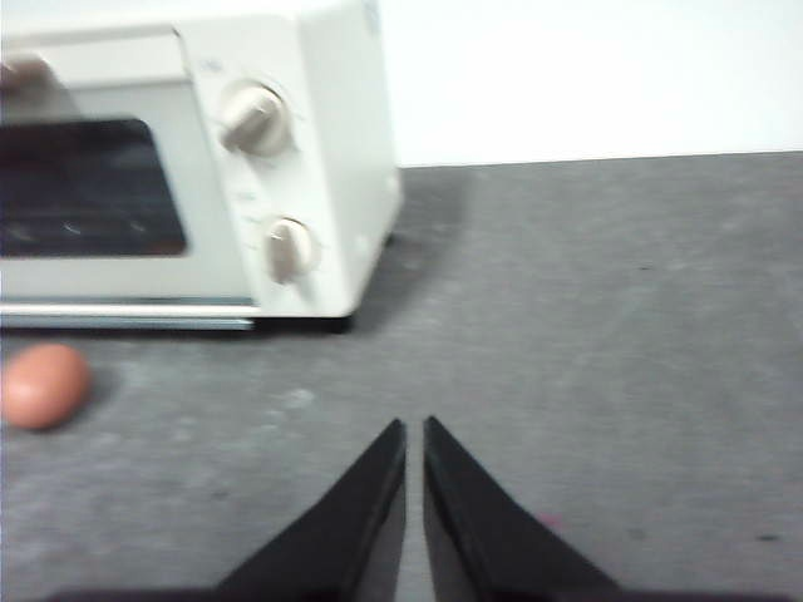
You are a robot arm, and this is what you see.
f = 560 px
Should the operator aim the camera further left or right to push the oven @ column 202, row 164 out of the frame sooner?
Right
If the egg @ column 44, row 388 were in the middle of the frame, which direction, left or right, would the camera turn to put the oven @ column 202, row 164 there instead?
Right
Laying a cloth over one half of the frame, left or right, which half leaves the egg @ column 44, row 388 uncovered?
Right
